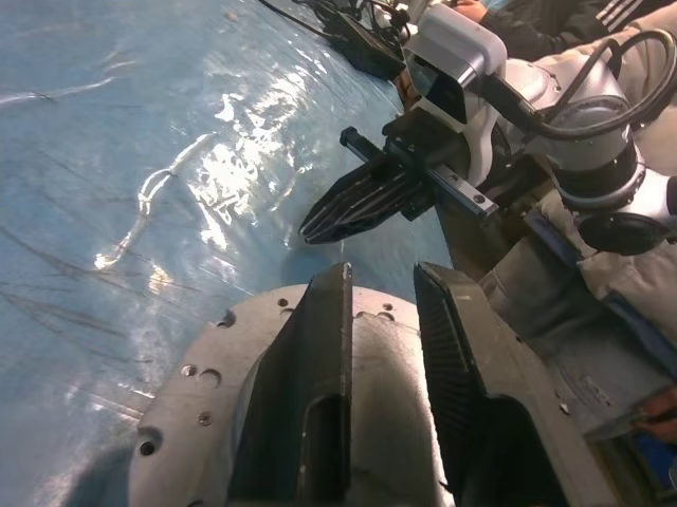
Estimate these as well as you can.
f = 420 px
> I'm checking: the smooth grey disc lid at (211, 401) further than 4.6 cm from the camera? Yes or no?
yes
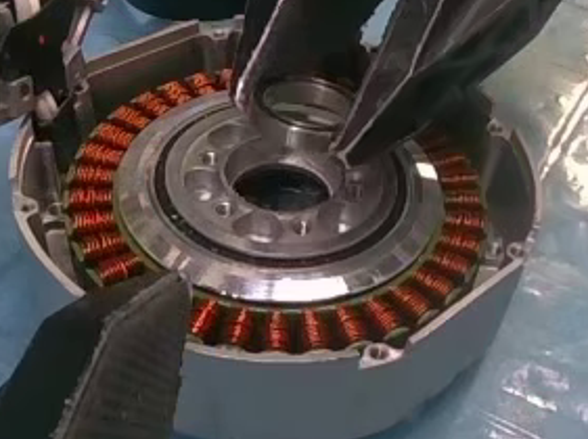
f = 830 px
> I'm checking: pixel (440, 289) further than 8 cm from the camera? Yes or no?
yes
